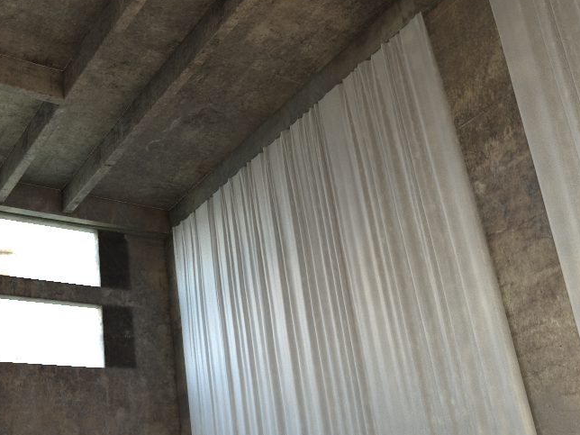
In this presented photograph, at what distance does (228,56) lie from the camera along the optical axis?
44.2 ft

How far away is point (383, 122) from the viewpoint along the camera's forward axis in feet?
40.6

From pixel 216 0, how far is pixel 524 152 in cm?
509

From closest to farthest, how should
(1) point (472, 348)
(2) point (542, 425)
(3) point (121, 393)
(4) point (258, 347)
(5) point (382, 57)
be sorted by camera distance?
(2) point (542, 425)
(1) point (472, 348)
(5) point (382, 57)
(4) point (258, 347)
(3) point (121, 393)

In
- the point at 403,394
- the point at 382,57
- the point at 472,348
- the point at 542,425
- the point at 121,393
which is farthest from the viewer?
the point at 121,393

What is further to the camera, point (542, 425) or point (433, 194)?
point (433, 194)

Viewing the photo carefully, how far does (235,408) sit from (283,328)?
2.01 metres

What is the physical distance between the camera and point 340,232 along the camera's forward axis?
12738mm

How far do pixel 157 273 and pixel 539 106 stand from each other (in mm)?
9853

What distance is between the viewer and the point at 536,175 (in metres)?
10.2

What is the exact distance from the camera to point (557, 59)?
9.99 meters

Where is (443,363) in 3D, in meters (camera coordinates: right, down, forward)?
(2.06, 1.96, 10.62)

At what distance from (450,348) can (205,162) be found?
7630 mm

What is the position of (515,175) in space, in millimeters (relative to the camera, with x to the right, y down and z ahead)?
(2874, -522, 10435)

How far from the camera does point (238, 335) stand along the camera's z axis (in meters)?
14.7

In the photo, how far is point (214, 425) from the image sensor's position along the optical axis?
582 inches

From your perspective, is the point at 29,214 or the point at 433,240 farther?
the point at 29,214

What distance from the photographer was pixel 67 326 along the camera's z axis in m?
42.0

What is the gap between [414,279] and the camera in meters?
11.2

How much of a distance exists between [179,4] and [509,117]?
16.8ft

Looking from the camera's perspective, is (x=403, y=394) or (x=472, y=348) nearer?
(x=472, y=348)

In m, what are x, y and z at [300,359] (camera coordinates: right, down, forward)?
(0.17, 2.36, 13.00)

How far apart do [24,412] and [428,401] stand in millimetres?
7814
